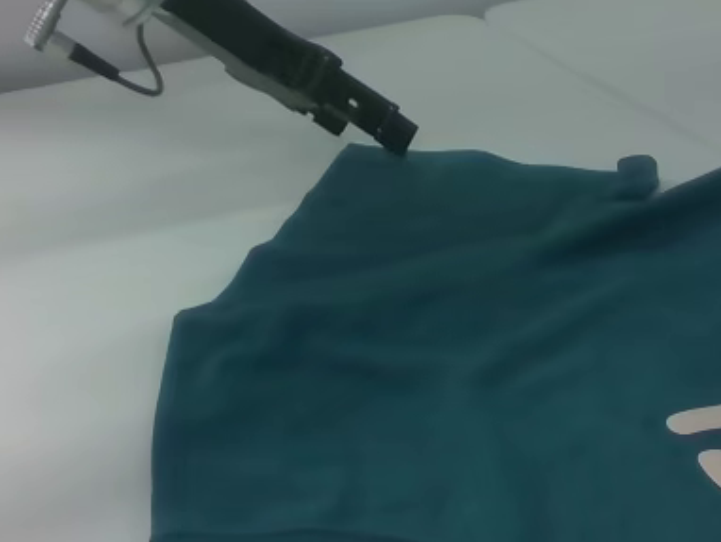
**The surface at (x=125, y=484): more than 30 inches from the lens or not?**
No.

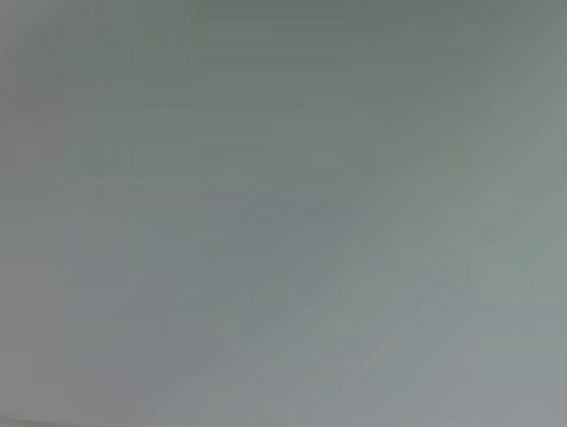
**The surface at (x=16, y=174): more than 50 inches from the lens or not?**
No.

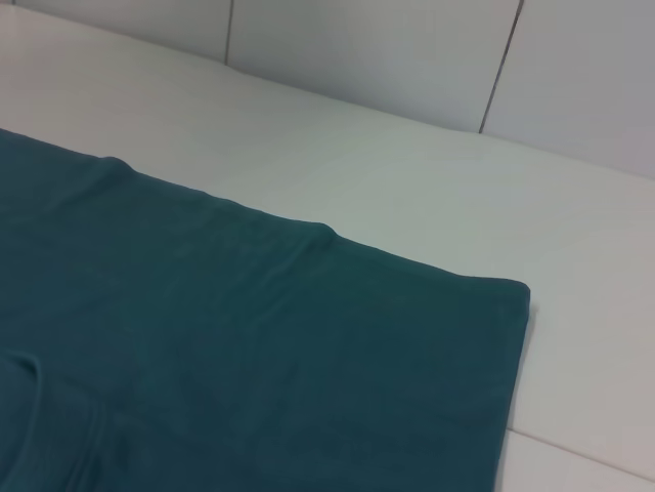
**The surface at (x=47, y=368): more than 20 inches from the lens or not?**
No.

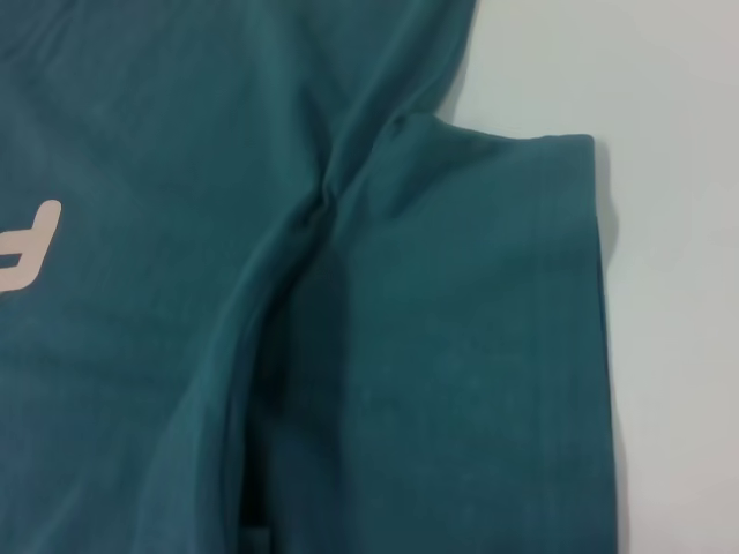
**The surface at (x=193, y=326): more than 4.6 inches from the lens or not?**
Yes.

